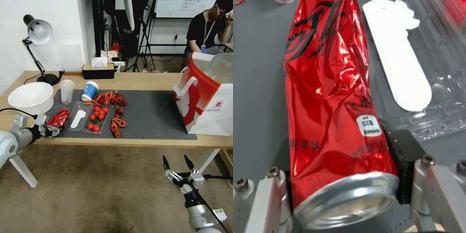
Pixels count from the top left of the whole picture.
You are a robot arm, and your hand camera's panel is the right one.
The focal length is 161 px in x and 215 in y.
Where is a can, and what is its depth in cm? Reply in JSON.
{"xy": [329, 99], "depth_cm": 10.2}
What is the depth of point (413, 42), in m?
0.183
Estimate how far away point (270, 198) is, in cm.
6.8
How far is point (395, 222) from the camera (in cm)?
12.1
